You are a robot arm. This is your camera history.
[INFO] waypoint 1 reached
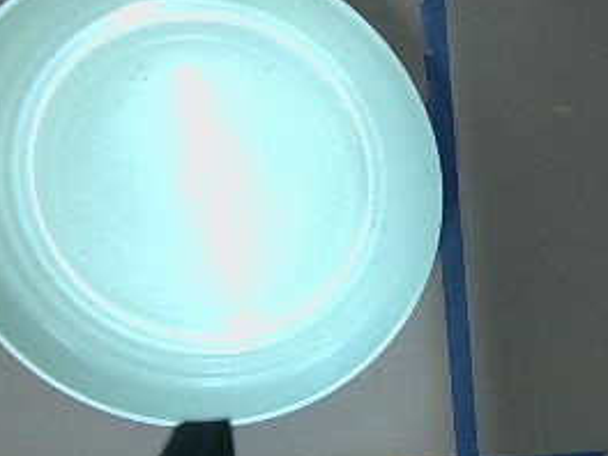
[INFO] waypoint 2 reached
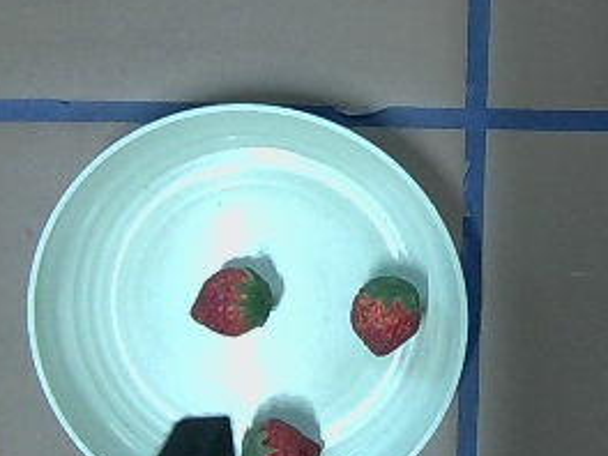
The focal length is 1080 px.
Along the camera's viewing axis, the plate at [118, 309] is 20.6 in out.
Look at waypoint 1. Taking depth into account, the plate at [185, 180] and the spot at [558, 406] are 7.4 in apart.
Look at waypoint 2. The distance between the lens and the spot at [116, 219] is 20.1 in.
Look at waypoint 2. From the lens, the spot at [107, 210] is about 20.0 in away.
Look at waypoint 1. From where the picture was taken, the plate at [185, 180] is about 17.7 in away.
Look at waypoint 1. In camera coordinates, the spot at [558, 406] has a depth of 18.6 in.
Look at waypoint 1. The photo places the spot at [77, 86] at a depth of 17.3 in.
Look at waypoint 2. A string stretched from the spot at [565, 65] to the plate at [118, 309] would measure 9.3 in.
